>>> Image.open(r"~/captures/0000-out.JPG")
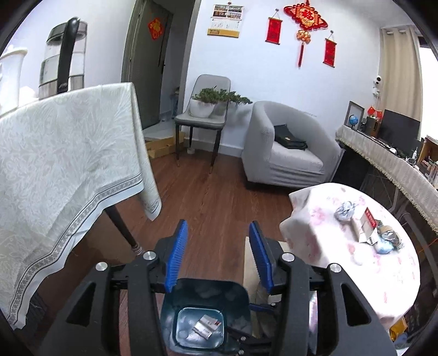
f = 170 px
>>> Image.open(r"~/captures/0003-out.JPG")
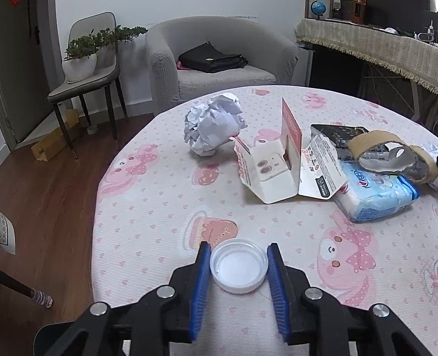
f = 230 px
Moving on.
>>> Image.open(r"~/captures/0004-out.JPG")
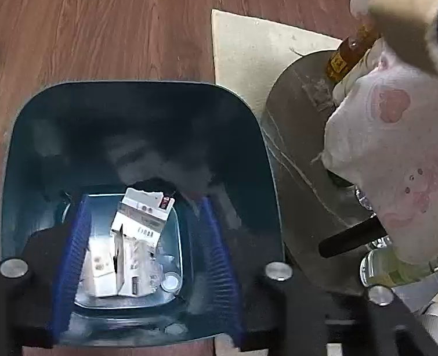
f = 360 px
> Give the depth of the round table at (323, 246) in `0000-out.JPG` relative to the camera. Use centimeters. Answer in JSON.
{"result_cm": 24.6}
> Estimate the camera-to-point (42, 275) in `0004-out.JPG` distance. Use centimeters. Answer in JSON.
{"result_cm": 8.1}
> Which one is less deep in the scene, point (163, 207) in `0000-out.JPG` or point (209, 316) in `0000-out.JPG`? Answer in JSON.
{"result": "point (209, 316) in `0000-out.JPG`"}
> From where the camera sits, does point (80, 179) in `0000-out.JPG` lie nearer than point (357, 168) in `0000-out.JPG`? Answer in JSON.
{"result": true}
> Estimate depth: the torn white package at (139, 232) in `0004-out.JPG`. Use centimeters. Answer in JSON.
{"result_cm": 53.1}
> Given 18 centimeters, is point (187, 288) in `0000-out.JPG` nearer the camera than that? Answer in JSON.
{"result": false}
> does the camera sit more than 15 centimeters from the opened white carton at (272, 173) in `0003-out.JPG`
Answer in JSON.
{"result": true}
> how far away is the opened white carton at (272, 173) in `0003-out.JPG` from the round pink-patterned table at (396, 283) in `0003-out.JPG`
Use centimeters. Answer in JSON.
{"result_cm": 12.8}
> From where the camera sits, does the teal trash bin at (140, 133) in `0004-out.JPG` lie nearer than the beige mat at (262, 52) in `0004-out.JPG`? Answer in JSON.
{"result": true}
